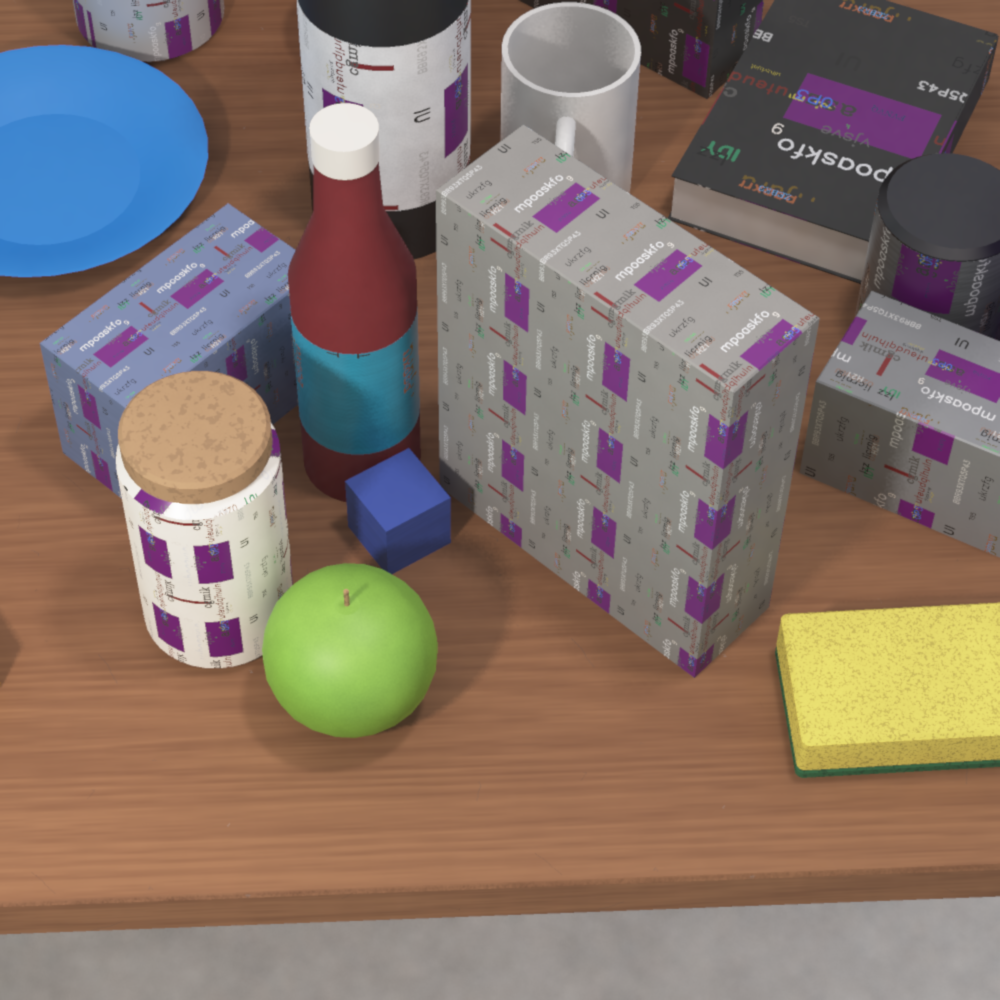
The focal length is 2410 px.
The estimated depth of the book at (827, 125) from the camera is 1.336 metres.
The bottle at (352, 311) has a depth from the camera of 1.103 metres.
From the lens, pixel (273, 88) is about 1.398 metres away.
Measured from the camera, the cube at (398, 511) is 1.166 metres away.
Straight-line distance, the bottle at (352, 311) to the cube at (398, 511): 0.113 metres.
Pixel (527, 481) appears at a camera distance of 1.153 metres.
From the viewpoint of this photo, pixel (822, 397) is 1.178 metres away.
